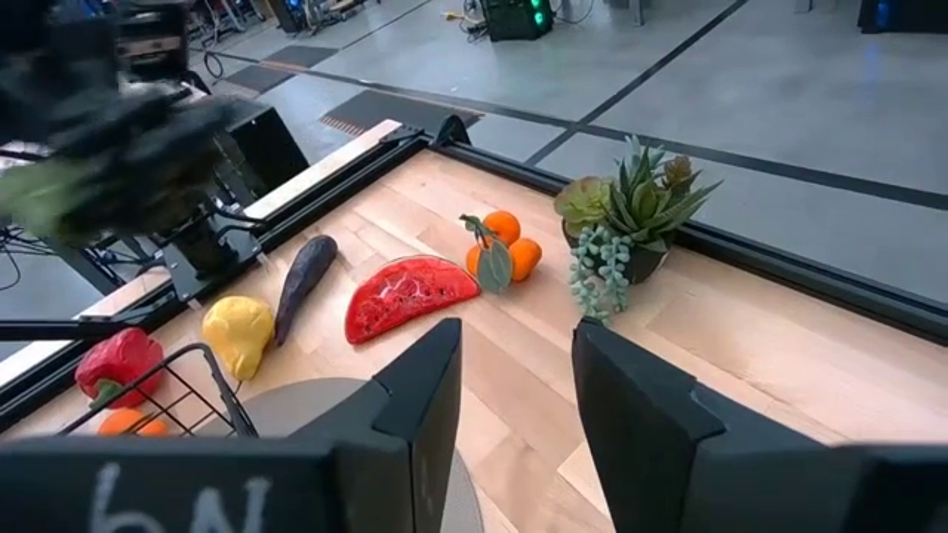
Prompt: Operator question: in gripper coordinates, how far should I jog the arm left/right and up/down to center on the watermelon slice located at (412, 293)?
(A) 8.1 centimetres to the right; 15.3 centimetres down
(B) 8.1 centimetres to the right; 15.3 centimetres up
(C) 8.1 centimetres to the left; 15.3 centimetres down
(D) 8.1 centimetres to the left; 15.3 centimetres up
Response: (C)

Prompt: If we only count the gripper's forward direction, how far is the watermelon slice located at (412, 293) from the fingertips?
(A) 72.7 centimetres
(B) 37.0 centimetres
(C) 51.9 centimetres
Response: (B)

